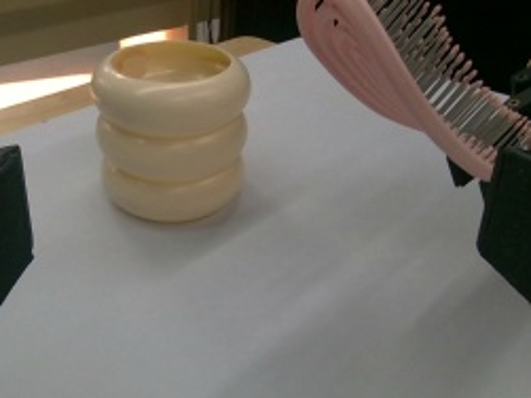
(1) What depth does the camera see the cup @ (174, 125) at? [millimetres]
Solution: 267 mm
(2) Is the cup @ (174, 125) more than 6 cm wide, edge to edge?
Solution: yes
